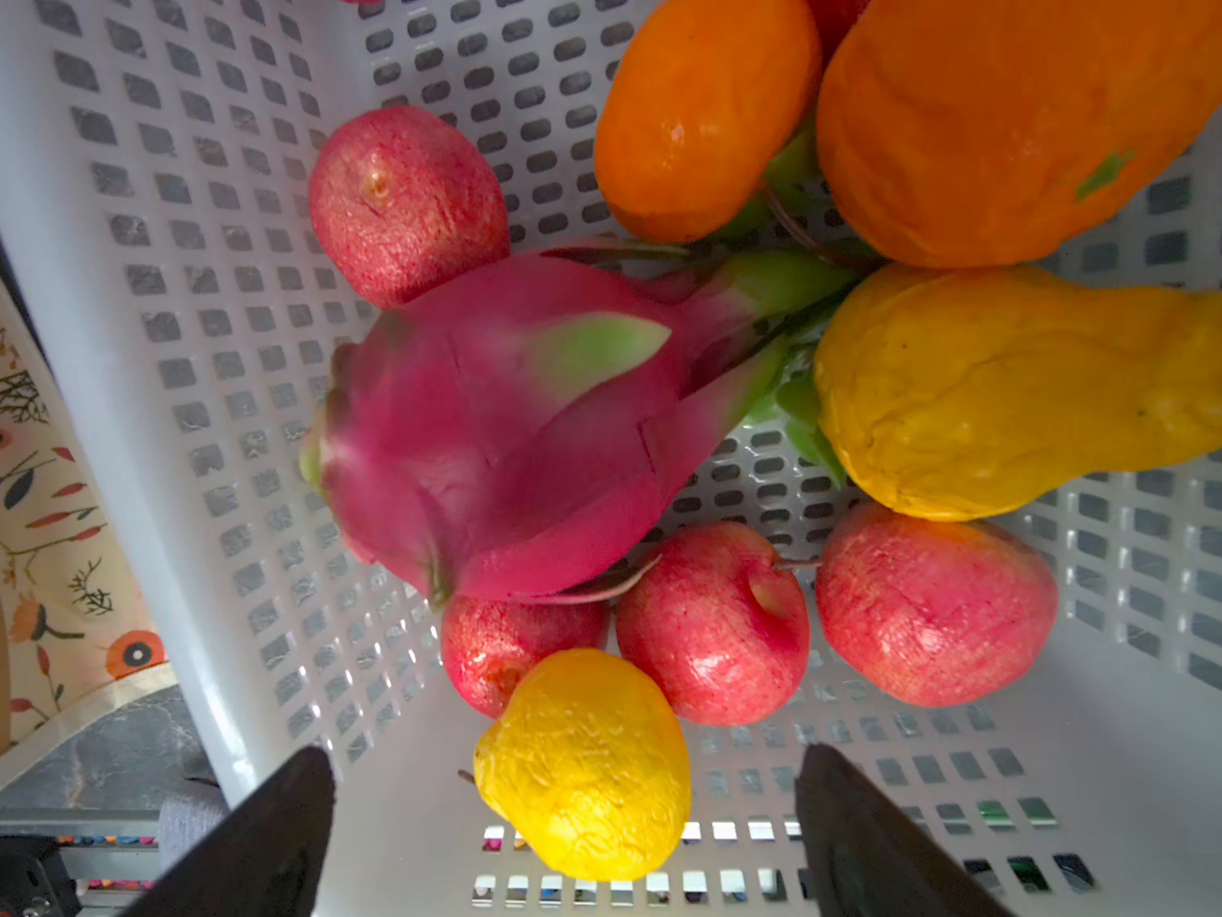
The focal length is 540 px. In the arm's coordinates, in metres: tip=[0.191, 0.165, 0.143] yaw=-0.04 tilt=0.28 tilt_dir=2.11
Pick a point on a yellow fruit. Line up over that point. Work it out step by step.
Yellow fruit: at (587, 765)
Spot straight below the gripper: (595, 585)
Error right in the picture ≈ 0.002 m
Error up in the picture ≈ -0.027 m
Picture right, in the arm's axes = (cos(yaw), sin(yaw)) = (cos(-0.04), sin(-0.04)) = (0.999, -0.040)
Picture up, in the arm's axes = (-sin(yaw), cos(yaw)) = (0.040, 0.999)
Move = error right × picture right + error up × picture up = 0.002 × (0.999, -0.040) + (-0.027) × (0.040, 0.999) = (0.001, -0.027) m
New position = tip + move = (0.191, 0.165) + (0.001, -0.027) = (0.192, 0.138) m
Length of the move = √(0.001² + (-0.027)²) = 0.027 m
Already lined up (within 0.02 m)? 0.027 ≥ 0.02, so no
